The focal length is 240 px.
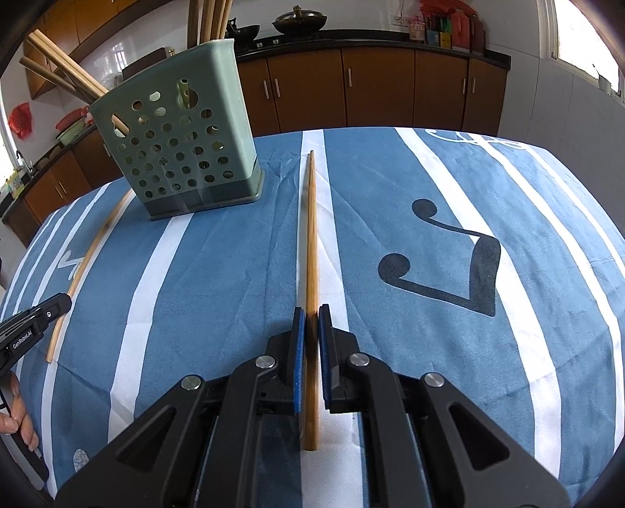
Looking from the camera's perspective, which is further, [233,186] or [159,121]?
[233,186]

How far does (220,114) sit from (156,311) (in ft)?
0.488

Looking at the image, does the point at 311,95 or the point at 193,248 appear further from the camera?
the point at 311,95

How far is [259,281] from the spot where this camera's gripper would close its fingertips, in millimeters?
46

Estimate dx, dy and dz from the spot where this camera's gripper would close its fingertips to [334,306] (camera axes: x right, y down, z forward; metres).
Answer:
(0.012, -0.007, 0.006)

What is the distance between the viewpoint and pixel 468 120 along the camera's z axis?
1165 mm

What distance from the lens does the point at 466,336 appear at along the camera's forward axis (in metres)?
0.110

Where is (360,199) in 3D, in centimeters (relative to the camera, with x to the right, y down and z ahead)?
(4.0, -4.5, 19.5)

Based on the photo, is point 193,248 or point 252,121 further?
point 252,121

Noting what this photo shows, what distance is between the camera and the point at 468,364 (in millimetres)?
100

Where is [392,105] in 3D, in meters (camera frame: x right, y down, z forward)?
(0.457, -0.846, 1.134)

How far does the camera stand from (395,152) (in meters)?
0.249

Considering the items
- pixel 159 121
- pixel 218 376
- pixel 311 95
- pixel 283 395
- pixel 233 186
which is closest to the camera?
pixel 283 395

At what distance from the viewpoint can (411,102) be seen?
3.657 feet

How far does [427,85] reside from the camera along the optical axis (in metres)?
1.020

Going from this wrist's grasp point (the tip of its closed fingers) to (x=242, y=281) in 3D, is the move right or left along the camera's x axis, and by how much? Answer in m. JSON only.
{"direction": "left", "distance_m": 0.047}

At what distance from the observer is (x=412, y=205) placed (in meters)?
0.186

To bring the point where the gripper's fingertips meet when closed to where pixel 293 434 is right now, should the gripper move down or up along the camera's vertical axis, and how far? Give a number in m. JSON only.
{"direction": "down", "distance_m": 0.049}

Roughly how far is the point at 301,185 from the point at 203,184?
0.293 ft

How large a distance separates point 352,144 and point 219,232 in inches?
7.35

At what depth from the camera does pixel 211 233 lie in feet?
0.617

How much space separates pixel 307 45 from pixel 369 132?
3.403 feet

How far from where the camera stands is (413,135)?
0.283 metres

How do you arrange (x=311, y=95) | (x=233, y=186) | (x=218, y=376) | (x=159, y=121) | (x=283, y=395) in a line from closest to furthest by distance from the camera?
(x=283, y=395)
(x=218, y=376)
(x=159, y=121)
(x=233, y=186)
(x=311, y=95)

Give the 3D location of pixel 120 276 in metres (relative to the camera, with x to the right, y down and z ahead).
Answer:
(-0.176, 0.021, 0.169)

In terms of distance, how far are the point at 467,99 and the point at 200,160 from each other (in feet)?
5.382

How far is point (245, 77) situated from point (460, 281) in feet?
4.297
